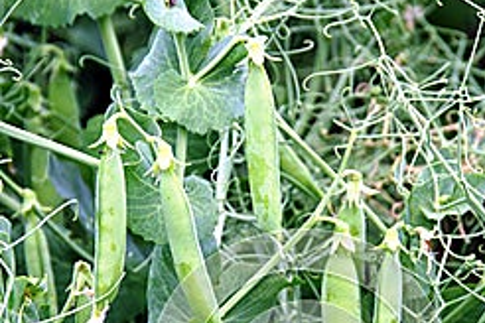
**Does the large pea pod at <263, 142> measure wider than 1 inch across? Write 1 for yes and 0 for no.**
0

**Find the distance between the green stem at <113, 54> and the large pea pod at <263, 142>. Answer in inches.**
roughly 8.7 inches

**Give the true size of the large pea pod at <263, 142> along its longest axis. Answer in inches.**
roughly 2.9 inches

